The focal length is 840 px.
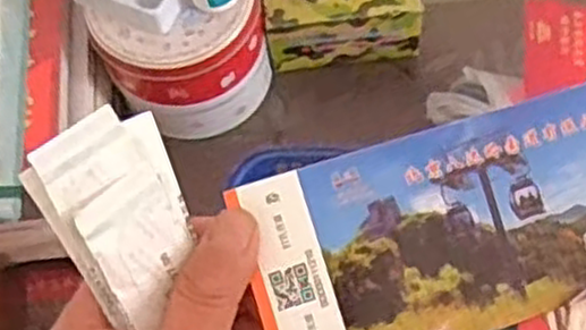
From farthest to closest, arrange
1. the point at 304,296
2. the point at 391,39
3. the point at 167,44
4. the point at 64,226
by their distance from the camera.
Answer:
the point at 391,39 → the point at 167,44 → the point at 304,296 → the point at 64,226

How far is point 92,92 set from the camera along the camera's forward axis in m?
0.692

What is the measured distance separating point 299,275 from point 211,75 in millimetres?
385

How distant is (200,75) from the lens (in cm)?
65.1

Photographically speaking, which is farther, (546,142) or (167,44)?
(167,44)

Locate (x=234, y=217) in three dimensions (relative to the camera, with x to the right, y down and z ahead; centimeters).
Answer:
(-2.0, 1.8, 28.9)

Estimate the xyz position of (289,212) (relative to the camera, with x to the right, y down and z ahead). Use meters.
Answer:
(-0.001, 0.017, 0.296)

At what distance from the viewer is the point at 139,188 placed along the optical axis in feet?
0.899

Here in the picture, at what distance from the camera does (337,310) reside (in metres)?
0.294

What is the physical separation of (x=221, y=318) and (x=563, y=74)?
187 mm

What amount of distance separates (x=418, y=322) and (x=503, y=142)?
7.3 centimetres

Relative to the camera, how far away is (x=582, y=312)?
31.0cm

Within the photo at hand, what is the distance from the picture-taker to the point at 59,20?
0.671 meters

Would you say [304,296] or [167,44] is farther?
[167,44]

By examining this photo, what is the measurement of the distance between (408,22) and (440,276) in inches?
17.42

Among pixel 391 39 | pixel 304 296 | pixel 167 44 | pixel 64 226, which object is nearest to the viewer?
pixel 64 226

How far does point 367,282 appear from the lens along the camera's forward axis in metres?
0.296

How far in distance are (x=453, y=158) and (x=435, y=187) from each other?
13 mm

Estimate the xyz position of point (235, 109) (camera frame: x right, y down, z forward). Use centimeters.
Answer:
(-4.8, -4.6, 71.0)

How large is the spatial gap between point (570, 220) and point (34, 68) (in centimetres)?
46.5

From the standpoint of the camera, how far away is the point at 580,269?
0.309 m

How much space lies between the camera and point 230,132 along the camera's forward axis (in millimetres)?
735

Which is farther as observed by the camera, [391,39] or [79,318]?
[391,39]
